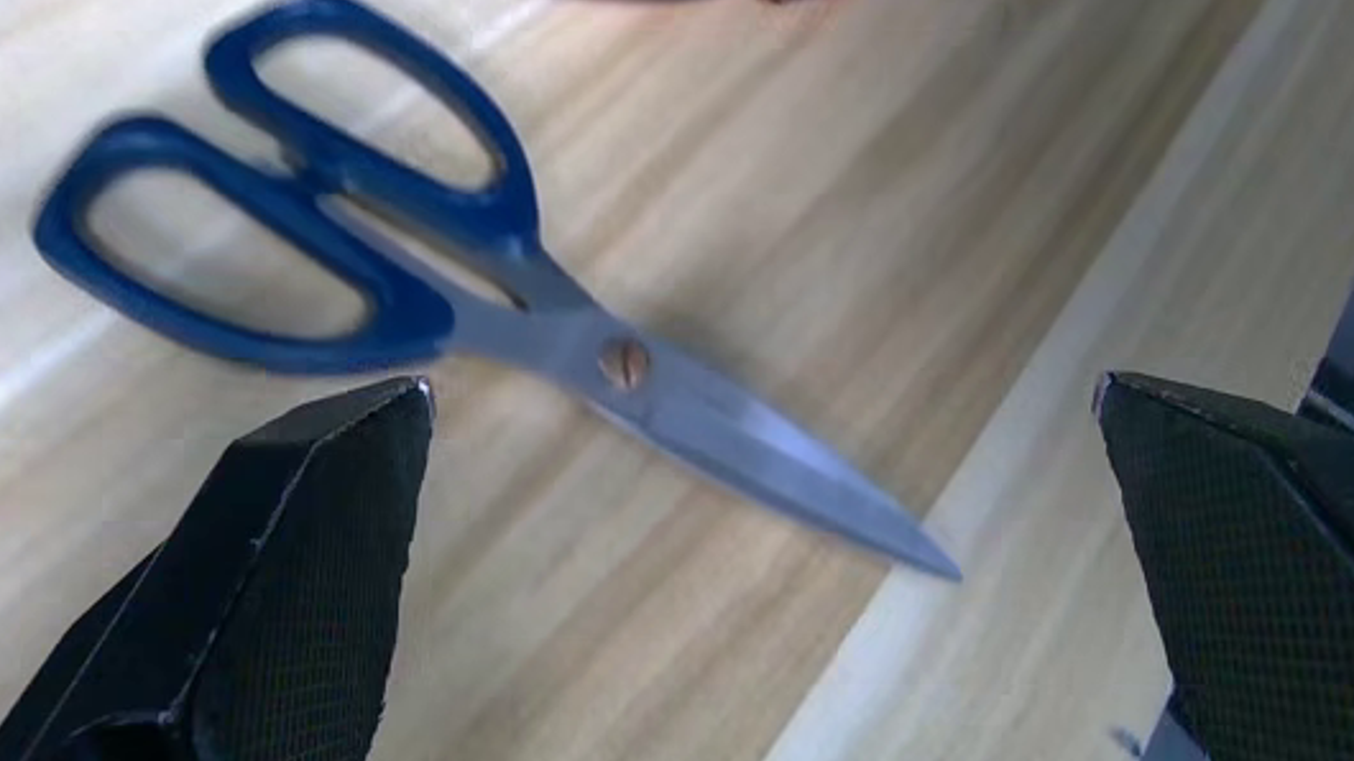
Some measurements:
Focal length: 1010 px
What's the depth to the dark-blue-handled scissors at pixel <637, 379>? 189 millimetres.
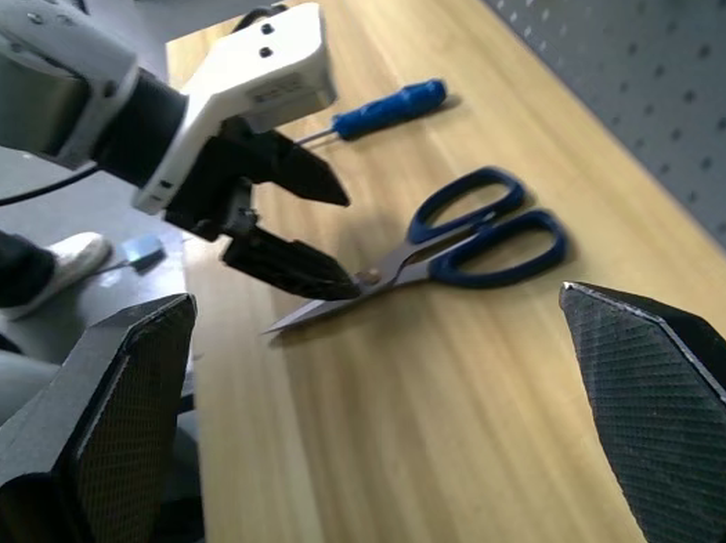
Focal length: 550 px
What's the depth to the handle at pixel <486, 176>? 350 millimetres.
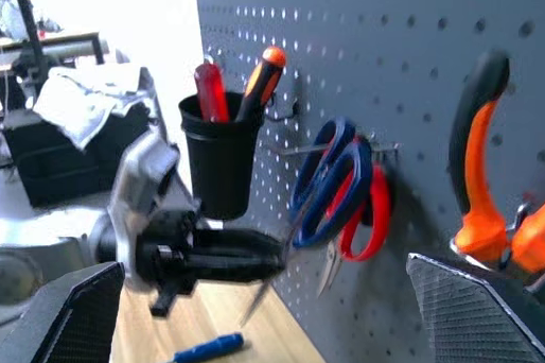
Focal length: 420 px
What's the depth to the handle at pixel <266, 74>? 366 millimetres.
